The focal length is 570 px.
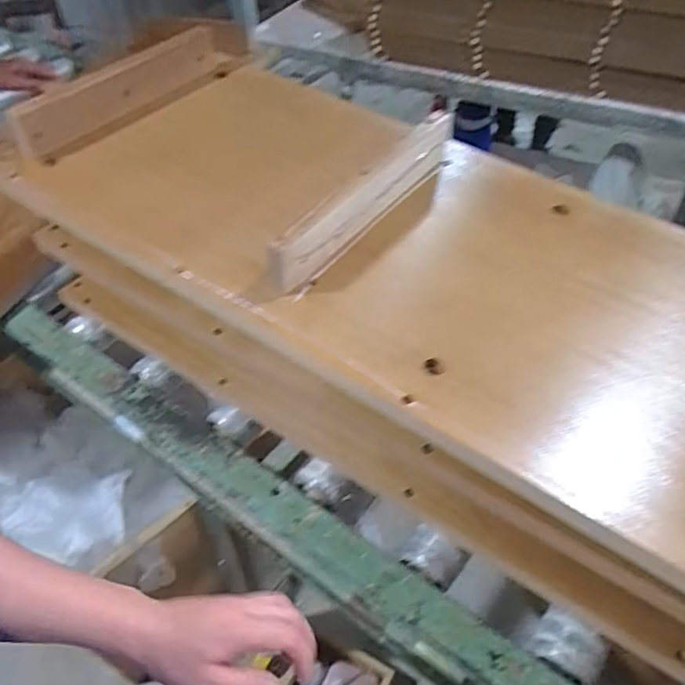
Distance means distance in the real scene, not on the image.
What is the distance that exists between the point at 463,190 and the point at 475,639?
486 millimetres

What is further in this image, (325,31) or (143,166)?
(325,31)

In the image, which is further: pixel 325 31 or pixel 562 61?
pixel 325 31

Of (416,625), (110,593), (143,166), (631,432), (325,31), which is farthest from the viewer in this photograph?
(325,31)

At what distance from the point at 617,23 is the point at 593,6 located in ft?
0.201

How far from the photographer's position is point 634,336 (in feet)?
1.728

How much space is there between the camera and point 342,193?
59.0 cm

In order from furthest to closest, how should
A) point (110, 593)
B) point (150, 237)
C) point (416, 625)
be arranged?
point (150, 237), point (416, 625), point (110, 593)

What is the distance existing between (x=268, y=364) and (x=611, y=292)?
369mm

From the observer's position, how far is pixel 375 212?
25.35 inches

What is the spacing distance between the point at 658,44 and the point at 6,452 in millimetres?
1550

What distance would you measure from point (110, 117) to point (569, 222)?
24.16 inches

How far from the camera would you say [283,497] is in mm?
635

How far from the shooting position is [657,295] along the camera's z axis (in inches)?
22.34

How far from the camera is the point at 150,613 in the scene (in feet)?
1.369

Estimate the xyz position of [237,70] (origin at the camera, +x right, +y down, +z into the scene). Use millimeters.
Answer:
(-156, -405, 878)

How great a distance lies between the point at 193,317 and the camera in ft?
2.150

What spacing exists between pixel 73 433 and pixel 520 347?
935 millimetres

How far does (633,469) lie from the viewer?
440 millimetres

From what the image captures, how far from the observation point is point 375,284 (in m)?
0.572

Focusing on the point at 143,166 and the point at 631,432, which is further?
the point at 143,166

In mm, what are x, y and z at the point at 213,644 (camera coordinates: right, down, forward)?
(-94, 220, 407)

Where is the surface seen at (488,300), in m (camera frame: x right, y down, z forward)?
(0.145, -0.041, 0.564)
